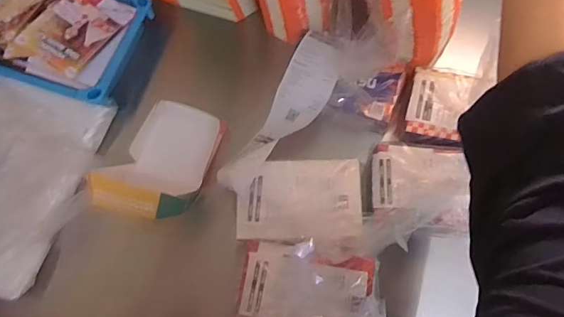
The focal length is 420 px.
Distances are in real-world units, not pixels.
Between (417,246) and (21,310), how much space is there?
0.653m

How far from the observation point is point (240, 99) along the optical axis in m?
1.147

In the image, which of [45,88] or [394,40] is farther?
[45,88]

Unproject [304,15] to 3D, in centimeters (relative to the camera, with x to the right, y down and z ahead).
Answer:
(3.6, -22.4, 63.9)

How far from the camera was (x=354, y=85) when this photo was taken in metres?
0.622

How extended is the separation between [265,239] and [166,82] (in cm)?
62.0

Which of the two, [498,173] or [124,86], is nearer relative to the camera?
[498,173]

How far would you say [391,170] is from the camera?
58.8 cm

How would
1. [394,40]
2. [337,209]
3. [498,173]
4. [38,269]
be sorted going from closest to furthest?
[498,173] < [394,40] < [337,209] < [38,269]

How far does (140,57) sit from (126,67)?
1.40 inches

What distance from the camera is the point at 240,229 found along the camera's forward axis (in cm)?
59.1

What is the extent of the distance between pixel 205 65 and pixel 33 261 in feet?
2.003

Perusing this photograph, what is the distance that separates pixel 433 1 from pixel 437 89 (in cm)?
15.0

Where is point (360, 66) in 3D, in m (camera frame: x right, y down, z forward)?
(0.113, -0.132, 0.584)

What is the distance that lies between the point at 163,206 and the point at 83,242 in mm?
224

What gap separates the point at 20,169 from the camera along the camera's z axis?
58.8cm

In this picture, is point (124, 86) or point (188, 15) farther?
point (188, 15)

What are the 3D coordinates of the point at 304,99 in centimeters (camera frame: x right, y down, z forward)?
(3.6, -9.0, 63.2)

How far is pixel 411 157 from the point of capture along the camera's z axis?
58.5 centimetres

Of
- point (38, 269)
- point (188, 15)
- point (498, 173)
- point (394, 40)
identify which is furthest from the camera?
point (188, 15)

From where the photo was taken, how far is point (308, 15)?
0.641 m

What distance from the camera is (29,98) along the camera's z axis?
678 millimetres

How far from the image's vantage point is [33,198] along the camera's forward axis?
0.610 m
